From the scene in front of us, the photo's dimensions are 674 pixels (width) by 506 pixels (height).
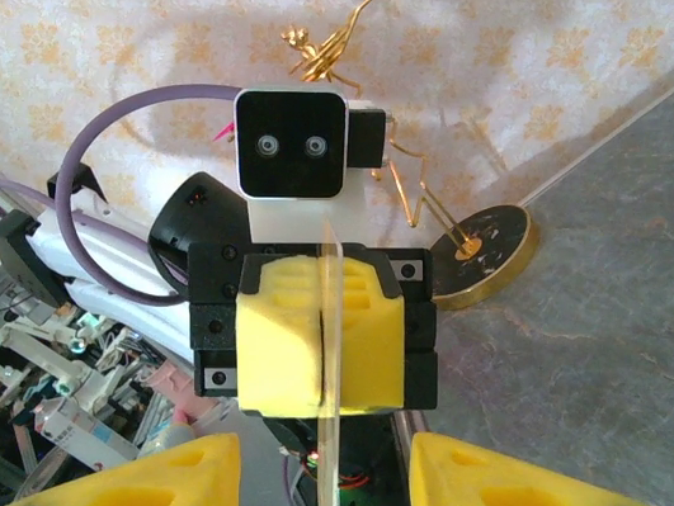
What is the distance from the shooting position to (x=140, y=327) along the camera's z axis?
41.6cm

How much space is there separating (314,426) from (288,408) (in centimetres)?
27.4

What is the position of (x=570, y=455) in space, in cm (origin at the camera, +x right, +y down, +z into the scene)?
(16.2, 14.1, 34.2)

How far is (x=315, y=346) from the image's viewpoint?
127 millimetres

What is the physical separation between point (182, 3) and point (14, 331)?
3.141ft

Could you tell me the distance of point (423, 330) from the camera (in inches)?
7.94

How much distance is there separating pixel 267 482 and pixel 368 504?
0.184m

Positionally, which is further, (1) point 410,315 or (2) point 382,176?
(2) point 382,176

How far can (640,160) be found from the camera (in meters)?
0.530

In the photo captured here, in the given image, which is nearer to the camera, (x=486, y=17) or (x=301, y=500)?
(x=301, y=500)

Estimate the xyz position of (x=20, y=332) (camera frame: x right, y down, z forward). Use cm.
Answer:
(-77.2, 19.5, 117.7)

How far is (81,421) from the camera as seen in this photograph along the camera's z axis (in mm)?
817

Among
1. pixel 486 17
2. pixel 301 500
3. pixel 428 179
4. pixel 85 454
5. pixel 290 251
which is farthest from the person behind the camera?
pixel 85 454

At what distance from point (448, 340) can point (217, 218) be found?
1.102 feet

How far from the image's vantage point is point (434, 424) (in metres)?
0.451

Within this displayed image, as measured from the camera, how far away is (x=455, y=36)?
2.060 ft

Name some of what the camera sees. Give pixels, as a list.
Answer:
- credit card (329, 477)

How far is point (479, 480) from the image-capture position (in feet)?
0.232
